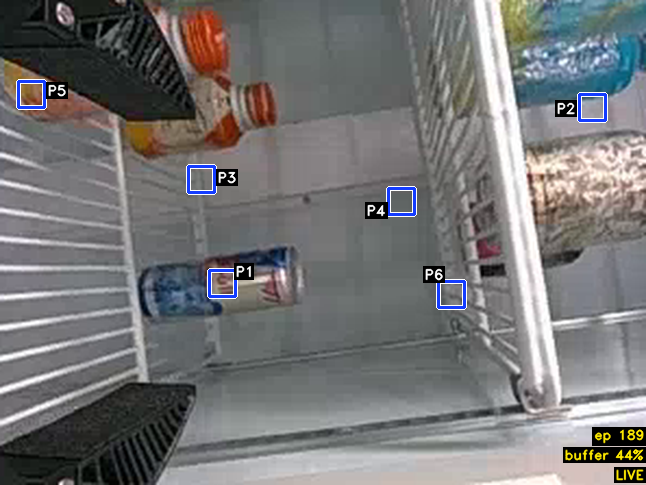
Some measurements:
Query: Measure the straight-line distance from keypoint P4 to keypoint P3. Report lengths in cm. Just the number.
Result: 24.0
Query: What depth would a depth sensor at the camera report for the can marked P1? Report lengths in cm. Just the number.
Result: 40.0
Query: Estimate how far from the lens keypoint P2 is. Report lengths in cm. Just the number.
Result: 51.1
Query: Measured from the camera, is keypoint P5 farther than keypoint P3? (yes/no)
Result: no
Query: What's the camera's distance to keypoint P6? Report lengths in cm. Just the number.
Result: 49.9
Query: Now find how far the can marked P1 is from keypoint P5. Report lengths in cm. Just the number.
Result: 18.3
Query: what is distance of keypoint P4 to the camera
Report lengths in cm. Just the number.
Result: 54.3
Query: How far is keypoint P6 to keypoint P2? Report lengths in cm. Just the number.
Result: 27.0
